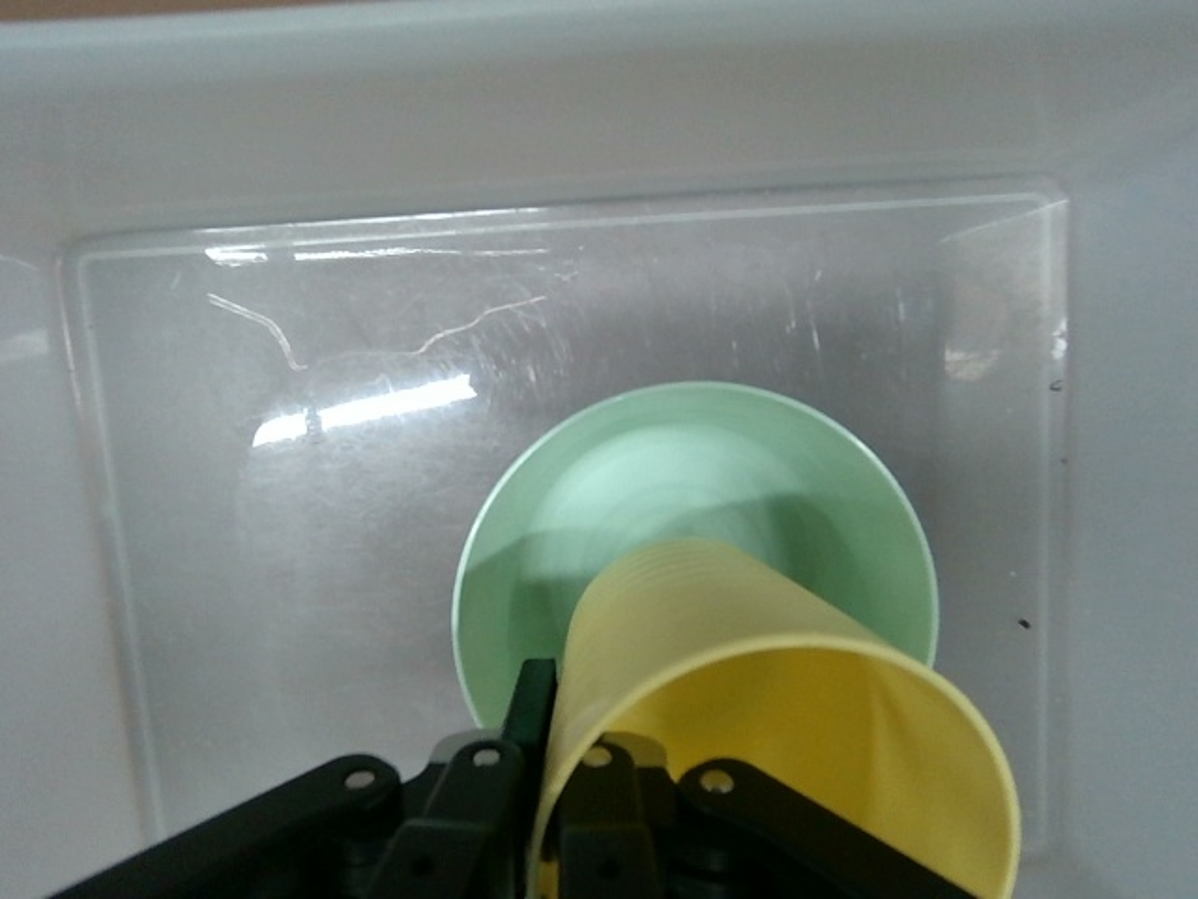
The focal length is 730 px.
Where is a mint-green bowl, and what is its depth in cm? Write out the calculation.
Pixel: (734, 463)
Endpoints: (458, 573), (910, 506)
Span in the image = √((910 - 458)² + (573 - 506)²) = 457 px
Real span ≈ 12.4 cm
Depth = focal length × real span / span in the image = 730 × 12.4 / 457 = 19.8 cm
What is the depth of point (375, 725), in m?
0.231
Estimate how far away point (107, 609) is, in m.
0.220
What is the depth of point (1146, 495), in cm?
19.6
